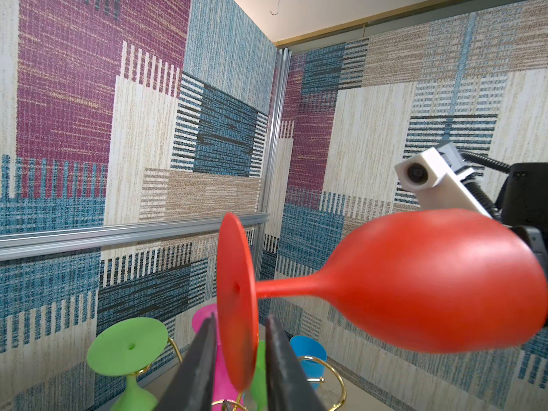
> What is the depth value of the surface at (459, 49)?
607 millimetres.
> Guess how far the surface at (400, 65) is from the lens.
667 millimetres.
> Give me the depth of the surface at (334, 345).
806 millimetres.
> what depth is the surface at (493, 121) at
592 millimetres.
> What distance is the surface at (109, 91) from the camera at?
382 millimetres.
> What's the depth to the surface at (106, 189)?
417 millimetres.
> distance camera the surface at (27, 215)
323 millimetres.
> Using depth, how far is the surface at (334, 345) from the surface at (400, 65)?
807 millimetres.
